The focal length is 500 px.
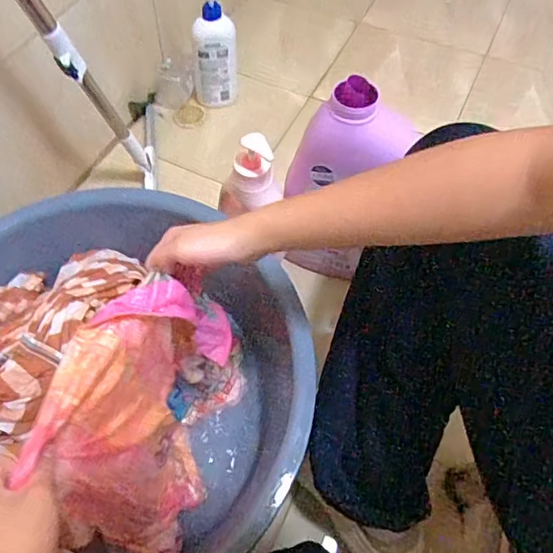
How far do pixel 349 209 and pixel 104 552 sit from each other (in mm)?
486

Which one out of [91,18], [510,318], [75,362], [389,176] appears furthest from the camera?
[91,18]

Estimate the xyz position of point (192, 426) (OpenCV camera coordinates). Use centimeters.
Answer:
(-11.8, 20.7, 69.5)

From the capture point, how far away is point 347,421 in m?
0.570

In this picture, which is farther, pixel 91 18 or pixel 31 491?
pixel 91 18

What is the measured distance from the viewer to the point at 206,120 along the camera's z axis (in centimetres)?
102.7

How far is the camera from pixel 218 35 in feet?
2.922

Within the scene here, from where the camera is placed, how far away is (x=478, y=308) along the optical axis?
513mm

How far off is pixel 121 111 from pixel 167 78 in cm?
11.6

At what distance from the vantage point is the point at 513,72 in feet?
3.891

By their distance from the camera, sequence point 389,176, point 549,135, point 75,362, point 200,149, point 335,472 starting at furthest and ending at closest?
point 200,149, point 335,472, point 75,362, point 389,176, point 549,135

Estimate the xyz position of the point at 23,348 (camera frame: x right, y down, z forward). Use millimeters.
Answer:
(-309, 88, 588)

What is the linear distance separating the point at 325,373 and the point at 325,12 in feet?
3.164

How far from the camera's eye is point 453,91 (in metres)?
1.244

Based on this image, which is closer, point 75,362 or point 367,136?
point 75,362

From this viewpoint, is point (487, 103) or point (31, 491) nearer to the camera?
point (31, 491)

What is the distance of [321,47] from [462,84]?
1.168ft

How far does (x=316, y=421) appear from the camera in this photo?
0.578 m

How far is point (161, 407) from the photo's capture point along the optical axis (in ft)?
1.937

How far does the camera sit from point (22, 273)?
678mm

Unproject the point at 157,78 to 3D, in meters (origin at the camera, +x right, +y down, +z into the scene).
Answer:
(-0.240, -0.399, 0.975)

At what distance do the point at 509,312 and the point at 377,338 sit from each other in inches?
5.07

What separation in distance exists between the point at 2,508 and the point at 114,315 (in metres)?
0.167
